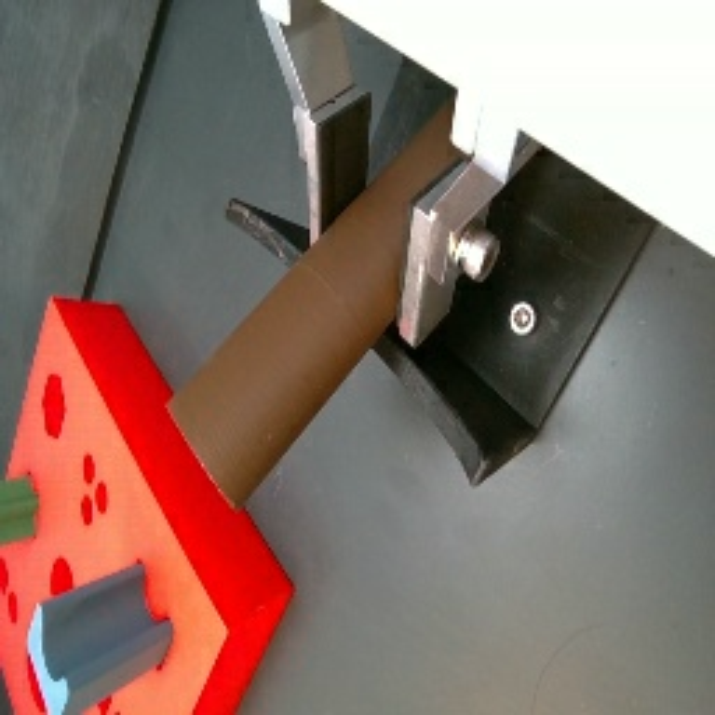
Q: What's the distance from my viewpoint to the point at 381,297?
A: About 13.8 centimeters.
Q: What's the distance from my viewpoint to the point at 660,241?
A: About 15.3 centimeters.
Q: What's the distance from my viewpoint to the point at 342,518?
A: About 22.9 centimeters.
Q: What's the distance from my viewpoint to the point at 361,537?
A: About 22.2 centimeters.
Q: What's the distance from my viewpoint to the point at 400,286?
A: About 13.5 centimeters.
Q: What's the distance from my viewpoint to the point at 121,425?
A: About 26.1 centimeters.
